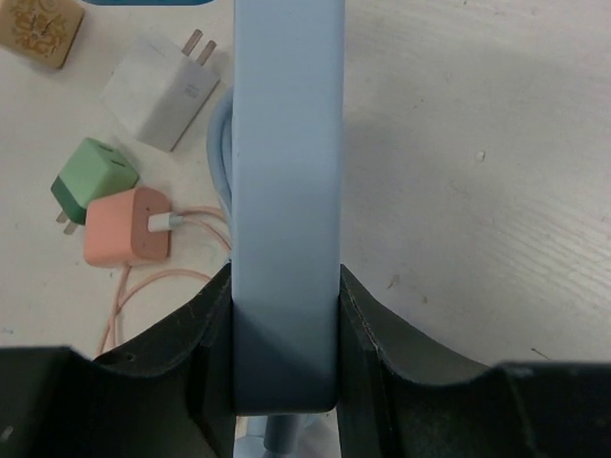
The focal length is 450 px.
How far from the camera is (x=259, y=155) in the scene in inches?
4.18

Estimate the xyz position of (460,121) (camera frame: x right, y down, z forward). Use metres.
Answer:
(0.068, -0.047, 0.199)

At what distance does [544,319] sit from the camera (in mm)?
172

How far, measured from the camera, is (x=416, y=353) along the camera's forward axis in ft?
0.250

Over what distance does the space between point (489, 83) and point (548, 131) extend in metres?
0.033

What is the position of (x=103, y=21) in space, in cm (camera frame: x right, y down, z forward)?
(-15.7, -16.1, 33.8)

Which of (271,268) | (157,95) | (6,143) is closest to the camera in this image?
(271,268)

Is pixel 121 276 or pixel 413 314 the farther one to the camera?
pixel 121 276

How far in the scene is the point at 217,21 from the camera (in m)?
0.279

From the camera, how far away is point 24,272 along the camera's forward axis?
0.331 m

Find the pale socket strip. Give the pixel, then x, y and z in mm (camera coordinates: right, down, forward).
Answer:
(288, 168), at (-4, -14, 107)

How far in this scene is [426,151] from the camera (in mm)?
204

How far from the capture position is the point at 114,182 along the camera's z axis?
281 millimetres

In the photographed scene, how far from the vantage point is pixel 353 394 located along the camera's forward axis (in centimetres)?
9.6

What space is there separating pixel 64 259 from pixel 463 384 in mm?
326

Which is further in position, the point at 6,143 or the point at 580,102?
the point at 6,143

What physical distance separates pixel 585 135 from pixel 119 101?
0.805 feet

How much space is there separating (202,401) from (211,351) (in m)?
0.010
